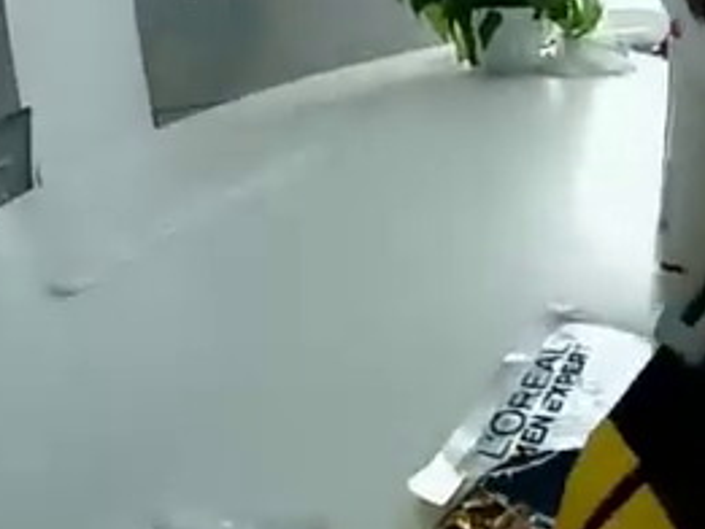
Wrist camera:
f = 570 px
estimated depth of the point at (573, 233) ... 0.31 m
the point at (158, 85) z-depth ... 3.51 m
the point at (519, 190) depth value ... 0.38 m
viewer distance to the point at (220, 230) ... 0.41 m
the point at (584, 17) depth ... 0.95 m
